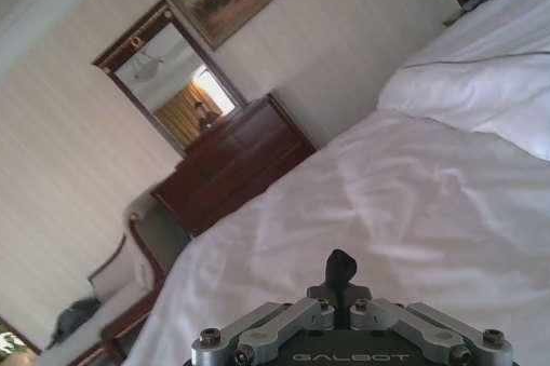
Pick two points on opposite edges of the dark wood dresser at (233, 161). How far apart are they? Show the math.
True span ≈ 112.5 cm
Edge pixels: (172, 209), (290, 119)
Apparent span = √((290 - 172)² + (209 - 119)²) = 148 px
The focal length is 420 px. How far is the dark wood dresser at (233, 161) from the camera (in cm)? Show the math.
Depth = focal length × true span / apparent span = 420 × 112.5 / 148 = 319.3 cm
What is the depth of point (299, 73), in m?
3.390
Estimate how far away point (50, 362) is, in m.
3.239
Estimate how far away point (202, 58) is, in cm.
328.1
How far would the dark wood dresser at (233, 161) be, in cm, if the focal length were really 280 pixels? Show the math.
Depth = focal length × true span / apparent span = 280 × 112.5 / 148 = 212.8 cm
